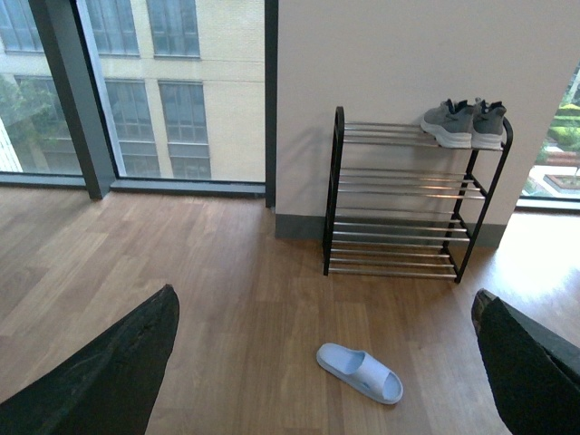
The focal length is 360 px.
Q1. How far into the scene is the point at (163, 256), counting from the camera?
A1. Roughly 119.7 centimeters from the viewpoint.

Q2. Camera distance of the point at (275, 289)?
A2. About 105.6 centimeters from the camera.

Q3. Any idea how far the point at (27, 337) is from the point at (222, 200)?
A3. That's roughly 81.8 centimeters.

Q4. Using depth, how far is the point at (327, 277) from the point at (426, 287)?
A4. Somewhere around 29.0 centimeters.

Q5. Determine whether the point at (27, 337) is located at a distance greater than 40 centimeters from the camera.
A5. Yes

Q6. Need the closer of the point at (327, 277) and the point at (222, 200) to the camera.
A6. It looks like the point at (327, 277) is nearer.

